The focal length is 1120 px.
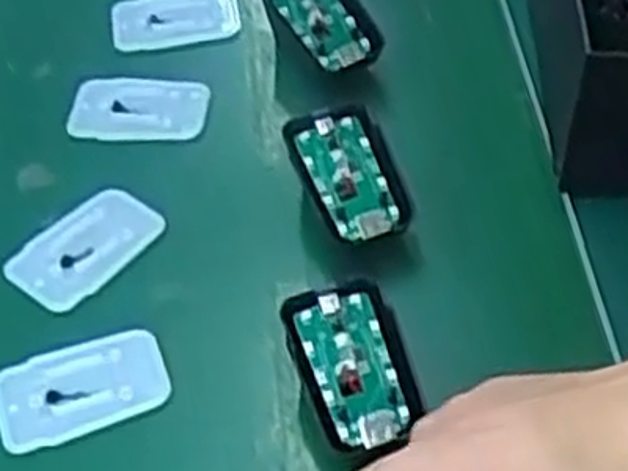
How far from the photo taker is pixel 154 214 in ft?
1.781

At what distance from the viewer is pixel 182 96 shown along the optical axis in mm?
595

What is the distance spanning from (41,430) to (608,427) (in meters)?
0.242

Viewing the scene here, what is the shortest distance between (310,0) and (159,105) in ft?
0.317

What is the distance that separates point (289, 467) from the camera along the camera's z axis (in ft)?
1.483

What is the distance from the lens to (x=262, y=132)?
23.16 inches

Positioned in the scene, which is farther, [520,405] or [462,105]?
[462,105]

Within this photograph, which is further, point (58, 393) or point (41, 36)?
point (41, 36)

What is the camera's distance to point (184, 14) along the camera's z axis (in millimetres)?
642

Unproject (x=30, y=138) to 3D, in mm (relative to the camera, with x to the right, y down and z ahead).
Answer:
(-153, -52, 620)

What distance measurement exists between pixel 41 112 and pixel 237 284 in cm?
17.5

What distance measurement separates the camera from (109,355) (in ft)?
1.603

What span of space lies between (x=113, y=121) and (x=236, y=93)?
66 mm

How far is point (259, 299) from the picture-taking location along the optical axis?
1.673 ft

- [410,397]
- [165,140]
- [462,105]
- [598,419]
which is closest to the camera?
[598,419]

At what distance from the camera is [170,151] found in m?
0.574

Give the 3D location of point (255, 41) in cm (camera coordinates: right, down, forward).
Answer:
(-3.3, -10.8, 62.9)

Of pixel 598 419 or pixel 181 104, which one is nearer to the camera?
pixel 598 419

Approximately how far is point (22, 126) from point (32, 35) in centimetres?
5.0

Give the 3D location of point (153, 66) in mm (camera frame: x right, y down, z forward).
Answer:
(-86, -91, 612)

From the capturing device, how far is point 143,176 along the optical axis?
55.9 centimetres

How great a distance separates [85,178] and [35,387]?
0.392 ft

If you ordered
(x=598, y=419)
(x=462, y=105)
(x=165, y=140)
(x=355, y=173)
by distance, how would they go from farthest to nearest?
(x=462, y=105), (x=165, y=140), (x=355, y=173), (x=598, y=419)
